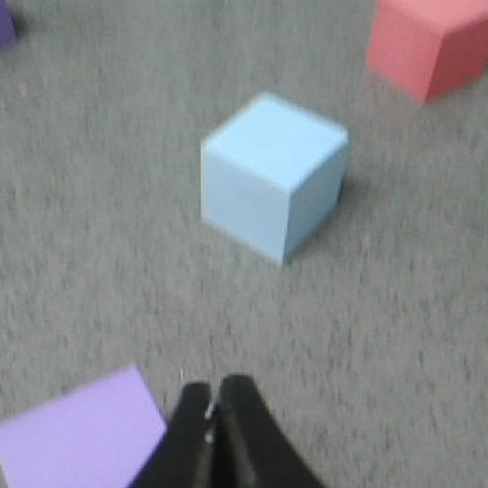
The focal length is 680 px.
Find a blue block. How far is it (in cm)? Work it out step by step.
Pixel: (273, 162)
Edge pixels: (232, 238), (304, 110)
Apparent size = √((304 − 232)² + (238 − 110)²) = 147 px
Real size ≈ 8.4 cm
Distance from the camera = focal length × real size ÷ apparent size = 680 × 8.4 ÷ 147 = 38.9 cm
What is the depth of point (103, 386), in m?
0.277
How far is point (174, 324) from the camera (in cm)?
36.8
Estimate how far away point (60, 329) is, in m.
0.365
